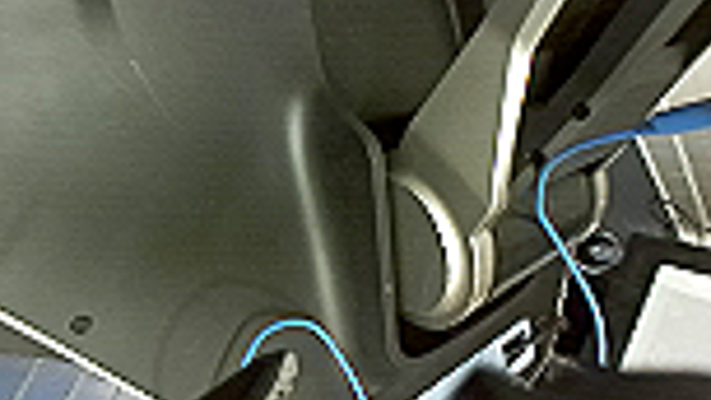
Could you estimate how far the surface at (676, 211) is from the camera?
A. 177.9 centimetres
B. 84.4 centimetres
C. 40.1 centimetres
A
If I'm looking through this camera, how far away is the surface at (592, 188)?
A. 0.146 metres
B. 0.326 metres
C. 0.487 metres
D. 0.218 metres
B
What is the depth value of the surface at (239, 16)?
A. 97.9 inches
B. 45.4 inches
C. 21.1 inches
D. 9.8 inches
D
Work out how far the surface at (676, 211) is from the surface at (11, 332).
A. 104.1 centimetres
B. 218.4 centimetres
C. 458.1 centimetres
B
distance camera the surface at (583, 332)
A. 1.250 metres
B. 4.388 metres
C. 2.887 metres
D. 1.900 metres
A
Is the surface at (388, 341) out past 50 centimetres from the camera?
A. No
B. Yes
A
